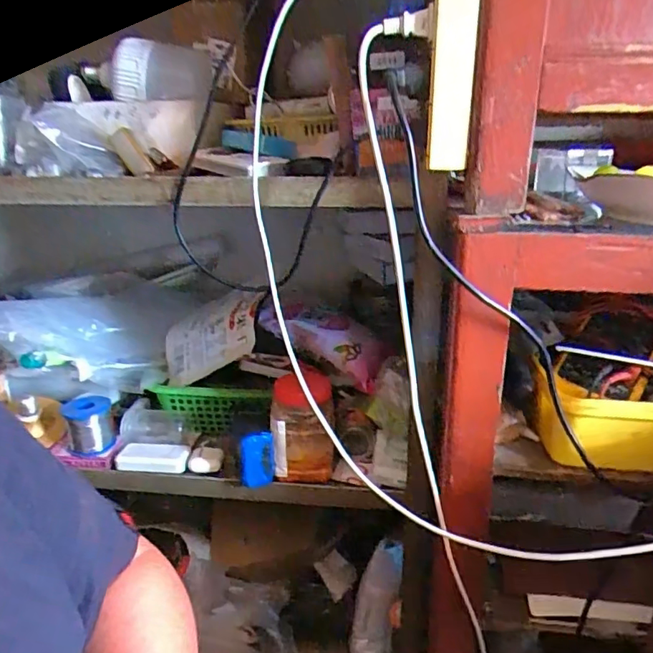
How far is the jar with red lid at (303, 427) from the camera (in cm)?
67.1
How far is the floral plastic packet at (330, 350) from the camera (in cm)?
79.3
